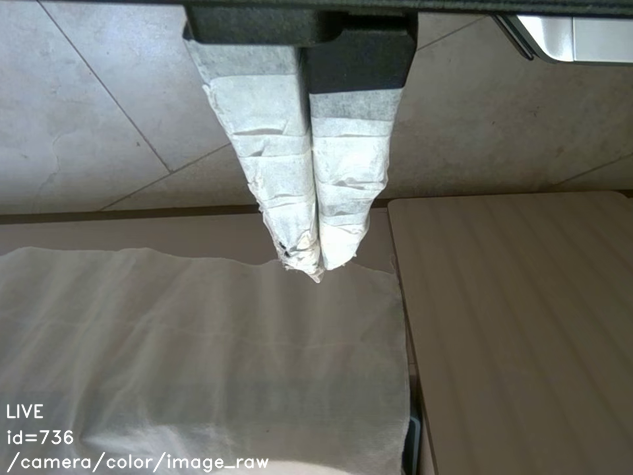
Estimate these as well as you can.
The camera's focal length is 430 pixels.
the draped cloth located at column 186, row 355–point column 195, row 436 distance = 94 millimeters
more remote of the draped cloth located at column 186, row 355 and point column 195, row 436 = the draped cloth located at column 186, row 355
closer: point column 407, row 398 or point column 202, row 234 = point column 407, row 398
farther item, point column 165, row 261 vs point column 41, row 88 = point column 41, row 88
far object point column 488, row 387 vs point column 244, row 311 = point column 244, row 311
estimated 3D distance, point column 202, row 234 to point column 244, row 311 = 229 millimeters
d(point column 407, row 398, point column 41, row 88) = 740 millimeters
